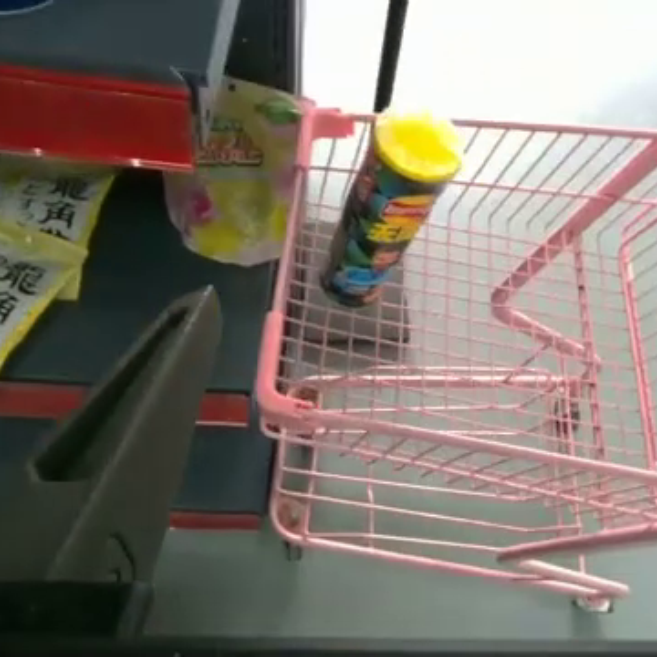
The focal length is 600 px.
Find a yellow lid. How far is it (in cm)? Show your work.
Location: (417, 143)
Opposite edges: (377, 145), (459, 149)
Span in the image = sqrt((459 - 377)**2 + (149 - 145)**2) = 82 px
Physical span ~ 6.0 cm
Distance = focal length * physical span / span in the image = 600 * 6.0 / 82 = 43.9 cm
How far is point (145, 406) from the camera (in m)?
0.087
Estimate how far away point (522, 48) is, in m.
1.856
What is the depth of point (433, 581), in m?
1.077
